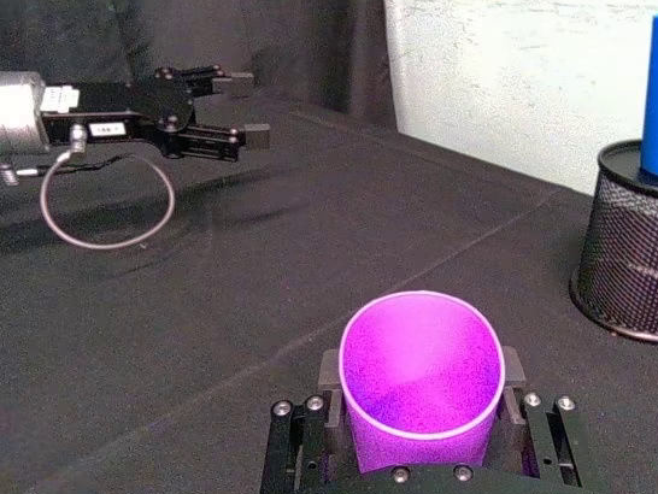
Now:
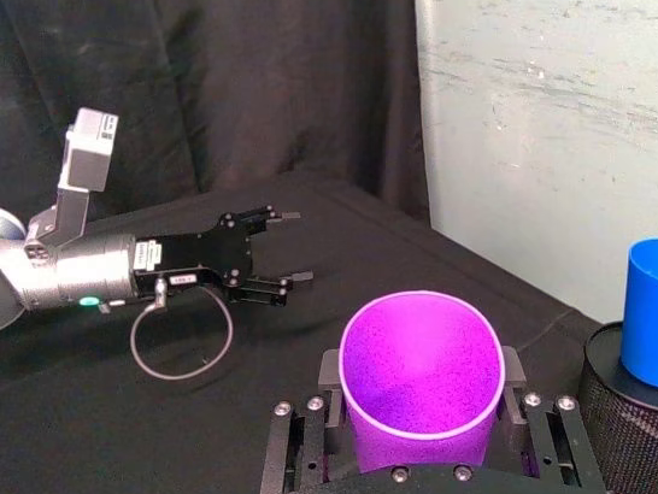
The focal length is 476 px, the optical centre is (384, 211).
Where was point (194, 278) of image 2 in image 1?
[122, 129]
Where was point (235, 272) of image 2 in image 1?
[173, 118]
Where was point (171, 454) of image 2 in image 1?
[96, 330]
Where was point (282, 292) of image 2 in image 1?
[232, 140]
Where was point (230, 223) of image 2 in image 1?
[168, 76]
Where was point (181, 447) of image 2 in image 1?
[109, 323]
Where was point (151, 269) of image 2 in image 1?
[64, 111]
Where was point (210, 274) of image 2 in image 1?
[142, 125]
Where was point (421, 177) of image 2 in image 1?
[388, 111]
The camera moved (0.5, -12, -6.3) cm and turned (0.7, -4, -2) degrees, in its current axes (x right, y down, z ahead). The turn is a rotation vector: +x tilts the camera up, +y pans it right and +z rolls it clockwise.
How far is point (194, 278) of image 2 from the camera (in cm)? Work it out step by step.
Same point in image 1: (122, 129)
Lens distortion: small
With the camera's turn undone = (122, 129) rotated by (-0.7, 4, 2) degrees = (167, 130)
Parallax in y = 130 - 278 = -148 px
Pixels from centre = 130 - 211 = -81 px
Depth = (focal length * move down - pixels from centre * move ahead) / parallax = (476 * (-12) - (-81) * (-6.3)) / (-148) = (-5712 - 510.3) / (-148) = -6222.3 / (-148) = 42.0 cm
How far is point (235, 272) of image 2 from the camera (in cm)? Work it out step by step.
Same point in image 1: (173, 118)
Lens distortion: small
With the camera's turn undone = (173, 118) rotated by (-0.7, 4, 2) degrees = (215, 120)
Parallax in y = 120 - 272 = -152 px
Pixels from centre = 120 - 211 = -91 px
Depth = (focal length * move down - pixels from centre * move ahead) / parallax = (476 * (-12) - (-91) * (-6.3)) / (-152) = (-5712 - 573.3) / (-152) = -6285.3 / (-152) = 41.4 cm
